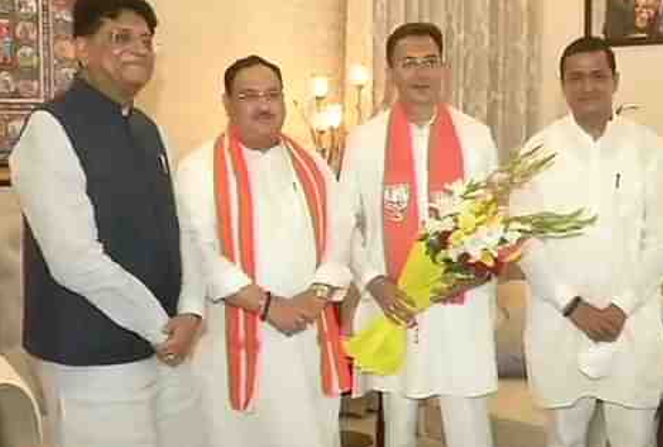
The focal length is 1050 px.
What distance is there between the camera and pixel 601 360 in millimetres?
3114

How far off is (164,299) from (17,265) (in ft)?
4.26

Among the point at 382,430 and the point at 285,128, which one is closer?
the point at 382,430

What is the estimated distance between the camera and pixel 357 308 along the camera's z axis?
340 cm

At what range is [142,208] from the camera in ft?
8.73

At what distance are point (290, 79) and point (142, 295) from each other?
310 cm

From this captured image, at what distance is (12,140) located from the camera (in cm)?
419

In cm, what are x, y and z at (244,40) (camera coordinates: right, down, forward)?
(-44, -91, 528)

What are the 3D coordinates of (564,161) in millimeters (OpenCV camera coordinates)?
(712, -189, 3203)

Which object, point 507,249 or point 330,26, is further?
point 330,26

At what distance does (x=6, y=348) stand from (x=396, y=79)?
1.73 meters

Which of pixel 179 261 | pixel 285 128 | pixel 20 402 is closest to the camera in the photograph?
pixel 179 261

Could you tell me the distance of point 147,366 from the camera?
2703 mm

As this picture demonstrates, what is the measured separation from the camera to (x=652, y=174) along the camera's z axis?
10.4 ft

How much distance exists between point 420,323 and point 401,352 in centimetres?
11

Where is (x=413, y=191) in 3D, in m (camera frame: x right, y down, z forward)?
(0.26, -0.10, 3.28)

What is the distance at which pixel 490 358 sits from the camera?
3260mm

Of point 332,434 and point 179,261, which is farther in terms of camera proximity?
point 332,434

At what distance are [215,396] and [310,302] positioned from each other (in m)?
0.42

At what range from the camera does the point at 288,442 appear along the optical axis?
10.7ft

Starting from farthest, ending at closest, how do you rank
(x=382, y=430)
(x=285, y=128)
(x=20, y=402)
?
(x=285, y=128) > (x=382, y=430) > (x=20, y=402)

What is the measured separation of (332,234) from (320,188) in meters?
0.16

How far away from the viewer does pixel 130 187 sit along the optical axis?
8.63 ft
